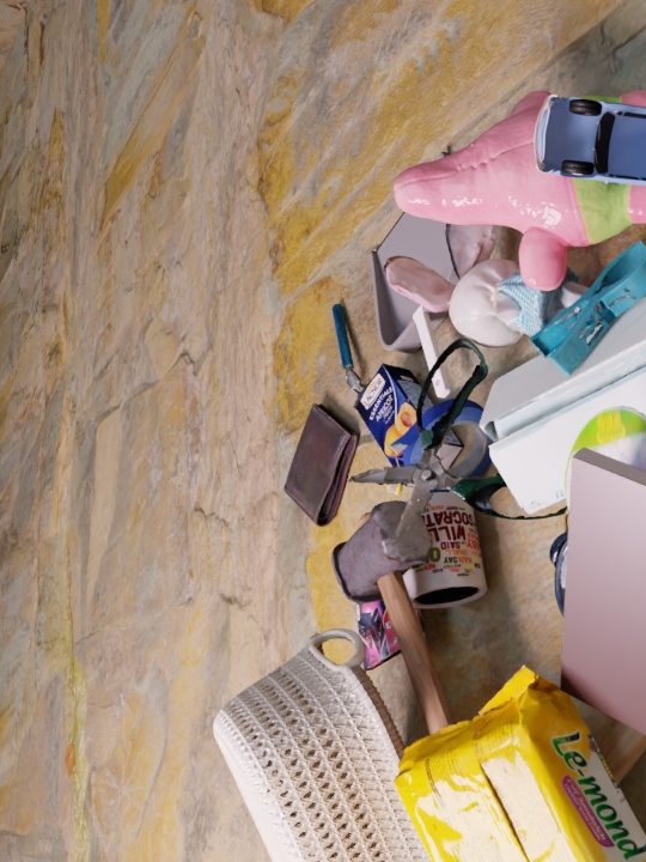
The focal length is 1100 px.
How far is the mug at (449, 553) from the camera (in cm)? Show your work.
Edge pixels: (444, 491), (444, 608)
Actual size across the view: about 11.0 cm
Size in the image = 608 - 491 = 117 px
Distance = focal length * actual size / size in the image = 1100 * 11.0 / 117 = 103.4 cm
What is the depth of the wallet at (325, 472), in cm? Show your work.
Edge pixels: (337, 418), (305, 514)
Actual size across the view: about 11.8 cm
Size in the image = sqrt((337 - 305)^2 + (514 - 418)^2) = 101 px
Distance = focal length * actual size / size in the image = 1100 * 11.8 / 101 = 128.5 cm
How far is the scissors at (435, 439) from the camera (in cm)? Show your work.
Edge pixels: (457, 340), (549, 518)
Actual size across the view: about 17.5 cm
Size in the image = sqrt((549 - 457)^2 + (518 - 340)^2) = 200 px
Distance = focal length * actual size / size in the image = 1100 * 17.5 / 200 = 96.2 cm
